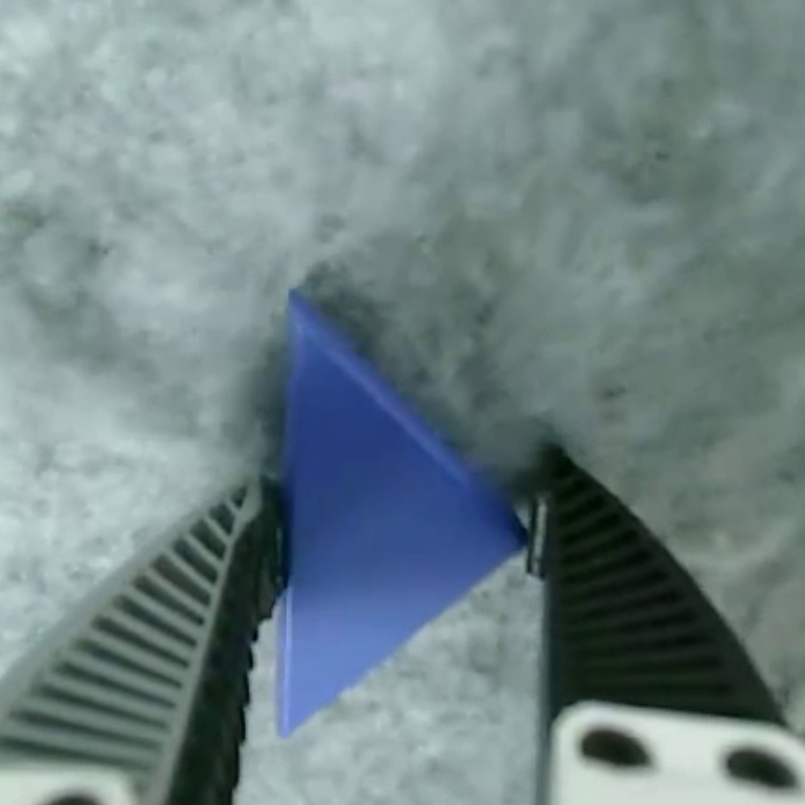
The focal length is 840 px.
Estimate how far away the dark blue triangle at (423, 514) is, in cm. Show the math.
Actual span ≈ 3.3 cm
Edges: (286, 512), (518, 517)
Apparent span = √((518 − 286)² + (517 − 512)²) = 232 px
Depth = focal length × actual span / apparent span = 840 × 3.3 / 232 = 11.9 cm
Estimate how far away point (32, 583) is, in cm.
12.5
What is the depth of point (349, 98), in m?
0.098
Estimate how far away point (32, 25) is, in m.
0.095
